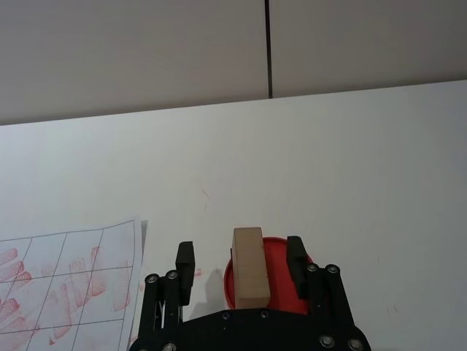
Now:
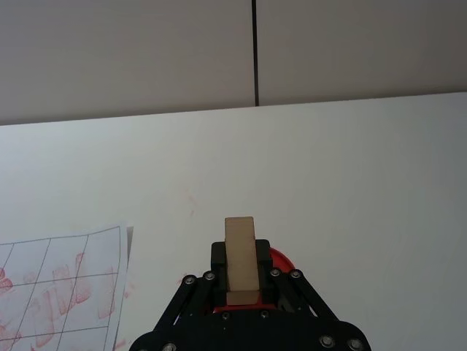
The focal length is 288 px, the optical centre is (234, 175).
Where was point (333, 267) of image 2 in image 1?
[352, 260]
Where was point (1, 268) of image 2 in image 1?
[21, 262]
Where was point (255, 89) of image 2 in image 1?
[268, 81]
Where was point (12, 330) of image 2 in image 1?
[31, 322]
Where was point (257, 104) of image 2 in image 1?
[270, 95]
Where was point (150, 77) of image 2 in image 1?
[163, 71]
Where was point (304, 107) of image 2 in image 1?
[320, 98]
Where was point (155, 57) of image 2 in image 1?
[167, 51]
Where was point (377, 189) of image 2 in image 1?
[398, 179]
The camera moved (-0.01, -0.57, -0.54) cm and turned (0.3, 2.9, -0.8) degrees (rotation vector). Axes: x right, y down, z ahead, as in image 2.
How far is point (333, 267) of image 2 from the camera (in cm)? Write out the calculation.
In image 1: (352, 260)
Lens distortion: small
Without the rotation = (352, 260) rotated by (-0.3, -2.9, 0.8) degrees = (334, 262)
Parallax in y = 262 - 267 = -5 px, too small to triangulate
Depth ≈ 22.0 cm
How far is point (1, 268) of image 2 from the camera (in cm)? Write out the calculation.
In image 1: (21, 262)
Lens distortion: small
Without the rotation = (21, 262) rotated by (-0.3, -2.9, 0.8) degrees = (-4, 264)
Parallax in x = -4 - 1 = -5 px, too small to triangulate
Depth ≈ 23.2 cm
